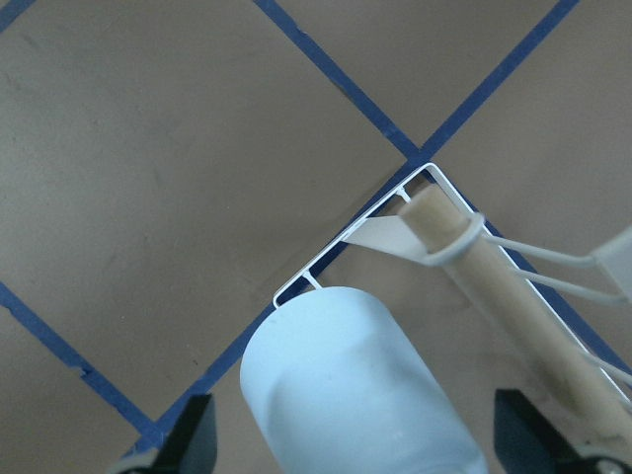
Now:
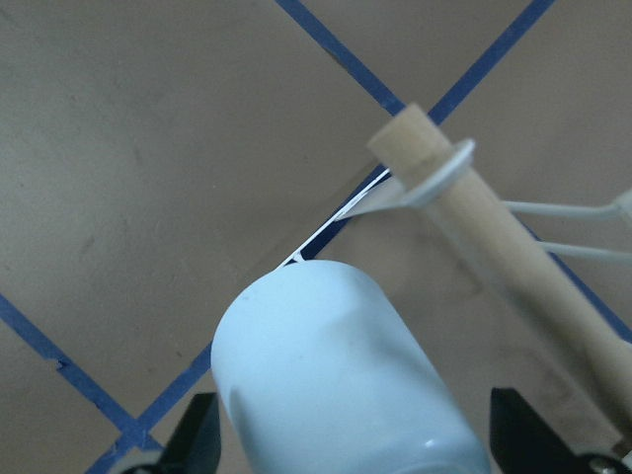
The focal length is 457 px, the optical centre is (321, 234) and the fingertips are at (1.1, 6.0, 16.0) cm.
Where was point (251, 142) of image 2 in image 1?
[263, 167]
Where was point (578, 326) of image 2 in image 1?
[561, 362]
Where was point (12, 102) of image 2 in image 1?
[37, 125]
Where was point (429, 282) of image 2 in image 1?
[424, 296]
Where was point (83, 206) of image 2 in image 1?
[106, 225]
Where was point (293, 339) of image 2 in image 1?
[320, 361]
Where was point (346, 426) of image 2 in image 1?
[371, 437]
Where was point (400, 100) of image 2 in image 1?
[400, 129]
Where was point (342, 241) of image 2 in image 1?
[346, 258]
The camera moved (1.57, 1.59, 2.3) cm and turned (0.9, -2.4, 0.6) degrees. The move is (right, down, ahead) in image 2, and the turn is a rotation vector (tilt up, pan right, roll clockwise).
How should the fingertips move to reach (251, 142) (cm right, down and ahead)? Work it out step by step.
Same point in image 1: (263, 167)
Lens distortion: small
Corrected for the turn = (263, 167) rotated by (-0.9, 2.4, -0.6) degrees = (282, 175)
Disparity in y = 175 − 142 = 33 px
Pixels from centre = 175 − 234 = -59 px
Depth = (focal length × move down − pixels from centre × move ahead) ÷ disparity = (457 × 1.59 − (-59) × 2.3) ÷ 33 = (726.63 − (-135.7)) ÷ 33 = 862.33 ÷ 33 = 26.1 cm
Right of the camera = (x − centre x) × depth ÷ focal length = (251 − 321) × 26.1 ÷ 457 = -4.0 cm
Down from the camera = (y − centre y) × depth ÷ focal length = (142 − 234) × 26.1 ÷ 457 = -5.3 cm
From the fingertips = (right, down, depth) − fingertips = (-4.0, -5.3, 26.1) − (1.1, 6.0, 16.0) = (-5.1, -11.3, 10.1) cm
Between the fingers? no
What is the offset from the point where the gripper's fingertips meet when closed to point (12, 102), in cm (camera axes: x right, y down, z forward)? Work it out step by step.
Same point in image 1: (37, 125)
Lens distortion: small
Corrected for the turn = (37, 125) rotated by (-0.9, 2.4, -0.6) degrees = (63, 138)
Disparity in x = 63 − 12 = 51 px
Pixels from centre = 63 − 321 = -258 px
Depth = (focal length × move right − pixels from centre × move ahead) ÷ disparity = (457 × 1.57 − (-258) × 2.3) ÷ 51 = (717.49 − (-593.4)) ÷ 51 = 1310.89 ÷ 51 = 25.7 cm
Right of the camera = (x − centre x) × depth ÷ focal length = (12 − 321) × 25.7 ÷ 457 = -17.4 cm
Down from the camera = (y − centre y) × depth ÷ focal length = (102 − 234) × 25.7 ÷ 457 = -7.4 cm
From the fingertips = (right, down, depth) − fingertips = (-17.4, -7.4, 25.7) − (1.1, 6.0, 16.0) = (-18.5, -13.4, 9.7) cm
Between the fingers? no
